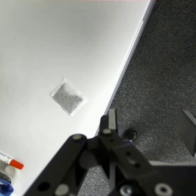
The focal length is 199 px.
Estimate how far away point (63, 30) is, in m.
0.448
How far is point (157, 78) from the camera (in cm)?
140.5
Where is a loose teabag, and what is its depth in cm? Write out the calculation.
Location: (68, 97)
Edges: (57, 86), (79, 108)
Apparent span = √((79 - 57)² + (108 - 86)²) = 31 px
Real span ≈ 7.7 cm
Depth = focal length × real span / apparent span = 199 × 7.7 / 31 = 49.4 cm
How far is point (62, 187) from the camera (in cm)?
8.1
